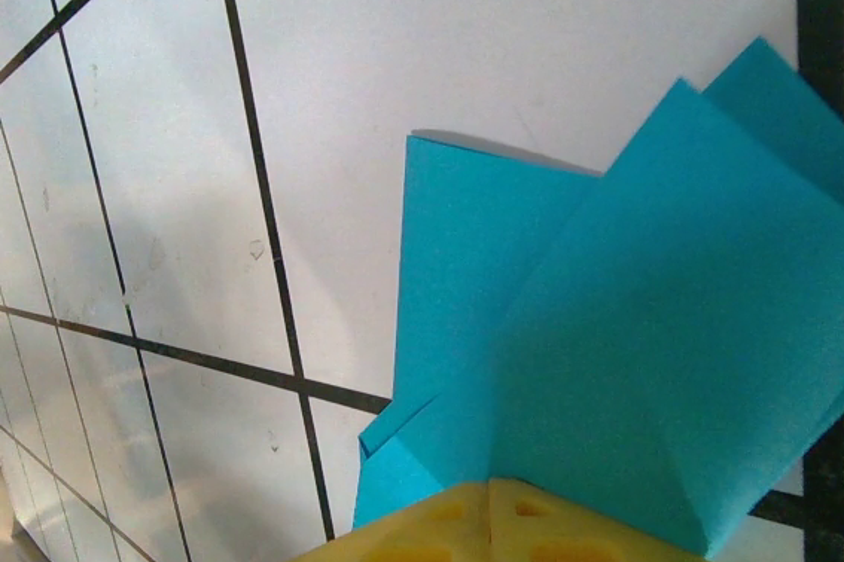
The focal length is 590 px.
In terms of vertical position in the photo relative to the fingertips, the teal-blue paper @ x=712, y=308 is further up.
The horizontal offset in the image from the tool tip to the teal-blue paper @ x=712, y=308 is 22 mm to the right.
